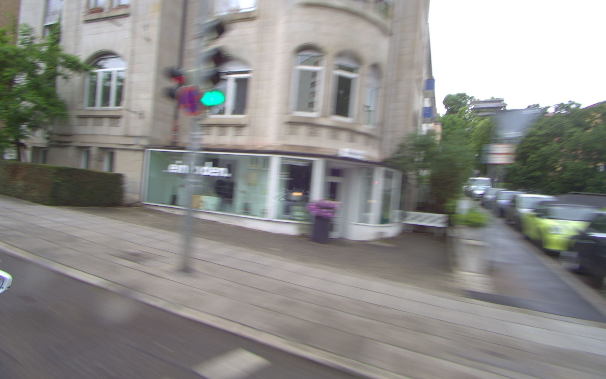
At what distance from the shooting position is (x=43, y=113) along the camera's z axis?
11.0 meters

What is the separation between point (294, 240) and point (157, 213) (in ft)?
16.7

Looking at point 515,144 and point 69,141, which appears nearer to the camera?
point 515,144

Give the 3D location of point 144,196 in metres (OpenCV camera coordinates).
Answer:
(-5.51, -0.06, 10.74)

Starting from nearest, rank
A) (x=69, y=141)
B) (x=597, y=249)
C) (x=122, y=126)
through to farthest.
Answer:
(x=597, y=249)
(x=122, y=126)
(x=69, y=141)

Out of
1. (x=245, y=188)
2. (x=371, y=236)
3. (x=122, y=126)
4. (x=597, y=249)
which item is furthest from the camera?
(x=122, y=126)

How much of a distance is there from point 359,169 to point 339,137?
1.17m

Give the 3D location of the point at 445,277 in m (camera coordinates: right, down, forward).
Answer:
(2.86, 1.55, 6.30)

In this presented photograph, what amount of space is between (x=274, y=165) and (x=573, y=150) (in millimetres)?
49287

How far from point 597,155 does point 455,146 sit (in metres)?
46.3

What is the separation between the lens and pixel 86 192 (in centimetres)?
936

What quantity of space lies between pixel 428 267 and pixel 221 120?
8.42m

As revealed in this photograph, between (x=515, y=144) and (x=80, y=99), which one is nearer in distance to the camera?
(x=515, y=144)

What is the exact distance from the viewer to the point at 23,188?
924 cm

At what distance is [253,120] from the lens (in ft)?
35.2

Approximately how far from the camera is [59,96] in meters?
12.7

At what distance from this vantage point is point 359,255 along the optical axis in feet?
25.2

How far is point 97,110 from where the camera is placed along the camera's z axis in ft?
39.8

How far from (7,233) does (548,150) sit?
5657cm

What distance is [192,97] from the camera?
4.39 metres

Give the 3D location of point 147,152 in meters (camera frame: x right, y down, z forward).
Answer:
(-5.42, -1.52, 10.75)

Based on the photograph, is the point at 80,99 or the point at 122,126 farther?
the point at 80,99

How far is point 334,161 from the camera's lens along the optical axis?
29.9 feet
